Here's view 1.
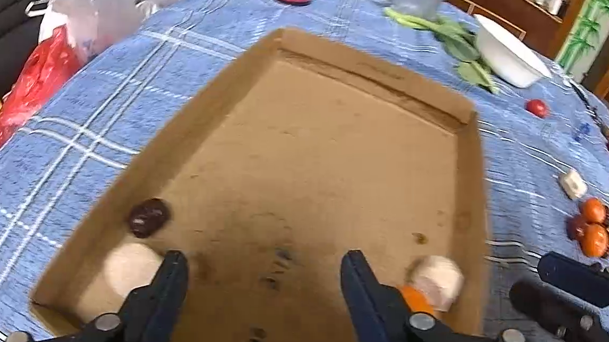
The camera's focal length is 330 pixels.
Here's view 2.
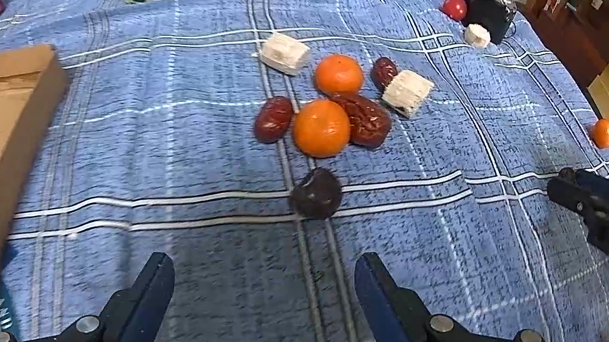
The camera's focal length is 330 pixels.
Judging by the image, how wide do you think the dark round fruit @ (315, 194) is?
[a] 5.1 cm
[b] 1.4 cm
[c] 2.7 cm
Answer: c
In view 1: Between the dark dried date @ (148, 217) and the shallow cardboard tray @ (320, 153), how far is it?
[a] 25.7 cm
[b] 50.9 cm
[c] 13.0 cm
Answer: c
